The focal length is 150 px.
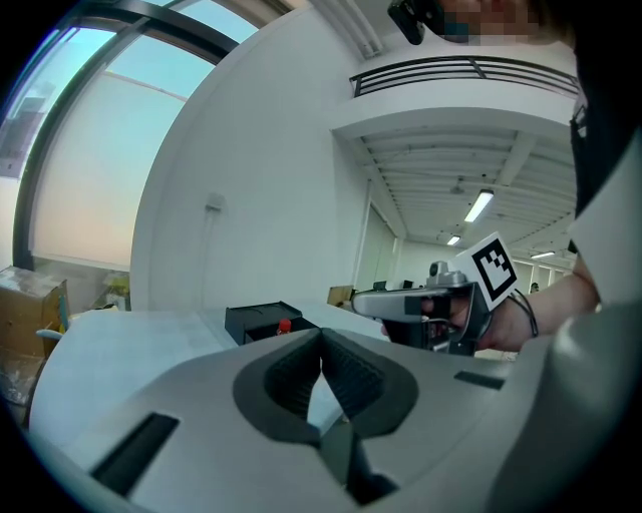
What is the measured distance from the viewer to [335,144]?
1413 millimetres

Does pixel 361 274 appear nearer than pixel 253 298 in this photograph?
No

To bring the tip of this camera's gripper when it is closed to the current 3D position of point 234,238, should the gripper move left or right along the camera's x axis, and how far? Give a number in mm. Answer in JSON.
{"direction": "left", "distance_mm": 523}

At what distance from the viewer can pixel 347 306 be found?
182.9 cm

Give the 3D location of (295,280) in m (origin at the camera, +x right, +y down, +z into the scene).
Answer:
(-0.224, 0.207, 1.273)

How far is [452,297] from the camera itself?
0.421 feet

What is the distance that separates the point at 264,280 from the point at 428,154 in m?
2.410

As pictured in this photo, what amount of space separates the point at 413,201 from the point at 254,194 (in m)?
3.274

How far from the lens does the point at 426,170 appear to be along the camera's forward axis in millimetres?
1854

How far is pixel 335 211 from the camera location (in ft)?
5.236

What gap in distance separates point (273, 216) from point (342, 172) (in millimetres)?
1067

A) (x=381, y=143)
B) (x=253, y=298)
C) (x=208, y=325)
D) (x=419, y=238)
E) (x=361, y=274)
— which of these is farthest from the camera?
(x=419, y=238)

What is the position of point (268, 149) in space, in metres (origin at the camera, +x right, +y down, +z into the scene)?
(-0.358, -0.716, 0.865)

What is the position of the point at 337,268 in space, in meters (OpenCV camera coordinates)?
(0.191, 0.145, 1.801)

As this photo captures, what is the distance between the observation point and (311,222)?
132.0 centimetres

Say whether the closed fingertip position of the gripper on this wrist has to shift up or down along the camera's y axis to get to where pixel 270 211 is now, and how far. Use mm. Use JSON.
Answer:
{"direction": "up", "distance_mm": 355}

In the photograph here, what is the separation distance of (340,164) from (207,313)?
1.762m

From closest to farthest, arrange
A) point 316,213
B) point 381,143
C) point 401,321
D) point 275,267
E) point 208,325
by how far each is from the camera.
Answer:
1. point 401,321
2. point 208,325
3. point 275,267
4. point 316,213
5. point 381,143

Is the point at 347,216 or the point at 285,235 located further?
the point at 347,216

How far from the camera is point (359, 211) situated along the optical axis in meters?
2.072

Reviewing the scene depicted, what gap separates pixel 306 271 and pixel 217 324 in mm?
953

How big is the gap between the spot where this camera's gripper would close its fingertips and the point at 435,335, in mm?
144

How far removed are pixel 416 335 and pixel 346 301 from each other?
188.9 centimetres

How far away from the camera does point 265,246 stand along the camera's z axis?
997 mm

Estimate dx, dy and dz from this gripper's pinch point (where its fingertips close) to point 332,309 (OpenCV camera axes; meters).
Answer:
(0.059, 0.274, 0.788)

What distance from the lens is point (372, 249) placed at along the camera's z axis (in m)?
3.166

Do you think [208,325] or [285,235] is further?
[285,235]
